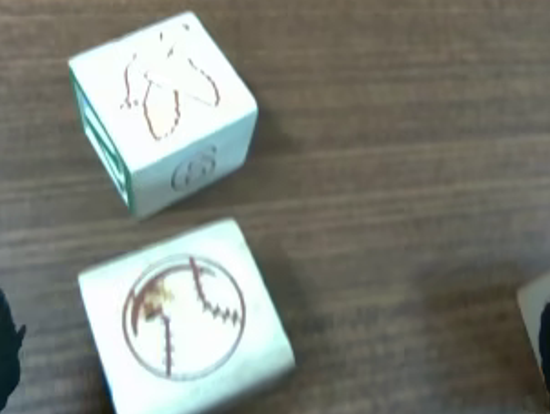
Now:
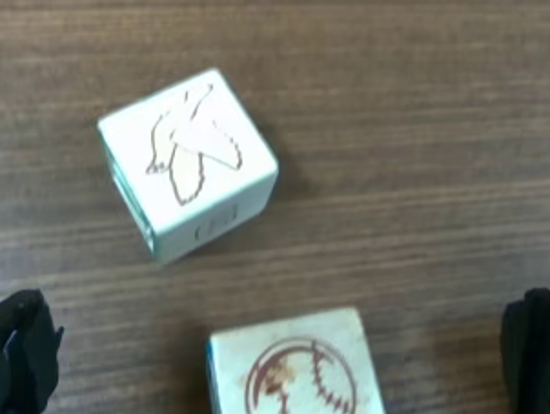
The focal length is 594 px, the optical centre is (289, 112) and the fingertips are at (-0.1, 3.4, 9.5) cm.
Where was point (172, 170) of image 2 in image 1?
[146, 107]
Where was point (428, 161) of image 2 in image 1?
[411, 118]
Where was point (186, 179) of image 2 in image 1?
[162, 117]
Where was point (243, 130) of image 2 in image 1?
[220, 68]
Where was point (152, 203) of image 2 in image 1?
[125, 139]
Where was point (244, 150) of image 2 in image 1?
[222, 88]
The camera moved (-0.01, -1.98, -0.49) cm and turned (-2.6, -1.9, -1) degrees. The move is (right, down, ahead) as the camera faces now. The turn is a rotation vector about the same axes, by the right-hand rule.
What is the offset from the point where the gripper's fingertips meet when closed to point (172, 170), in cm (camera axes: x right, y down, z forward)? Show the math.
Match in image 1: (146, 107)
Lens distortion: small
With the camera's turn undone = (146, 107) rotated by (2.6, 1.9, 1) degrees = (167, 78)
Disparity in y = 78 - 170 = -92 px
Pixels from centre = 78 - 112 = -34 px
Depth = (focal length * move down - pixels from centre * move ahead) / disparity = (594 * (-1.98) - (-34) * (-0.49)) / (-92) = (-1176.12 - 16.66) / (-92) = -1192.78 / (-92) = 13.0 cm
Right of the camera = (x - centre x) * depth / focal length = (172 - 289) * 13.0 / 594 = -2.6 cm
Down from the camera = (y - centre y) * depth / focal length = (170 - 112) * 13.0 / 594 = 1.3 cm
Offset = (right, down, depth) - fingertips = (-2.6, 1.3, 13.0) - (-0.1, 3.4, 9.5) = (-2.5, -2.1, 3.5) cm
Between the fingers? no
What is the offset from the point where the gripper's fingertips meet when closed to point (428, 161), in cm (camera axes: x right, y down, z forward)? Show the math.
Match in image 1: (411, 118)
Lens distortion: small
With the camera's turn undone = (411, 118) rotated by (2.6, 1.9, 1) degrees = (432, 93)
Disparity in y = 93 - 161 = -68 px
Pixels from centre = 93 - 112 = -19 px
Depth = (focal length * move down - pixels from centre * move ahead) / disparity = (594 * (-1.98) - (-19) * (-0.49)) / (-68) = (-1176.12 - 9.31) / (-68) = -1185.43 / (-68) = 17.4 cm
Right of the camera = (x - centre x) * depth / focal length = (428 - 289) * 17.4 / 594 = 4.1 cm
Down from the camera = (y - centre y) * depth / focal length = (161 - 112) * 17.4 / 594 = 1.4 cm
Offset = (right, down, depth) - fingertips = (4.1, 1.4, 17.4) - (-0.1, 3.4, 9.5) = (4.2, -2.0, 7.9) cm
Between the fingers? no
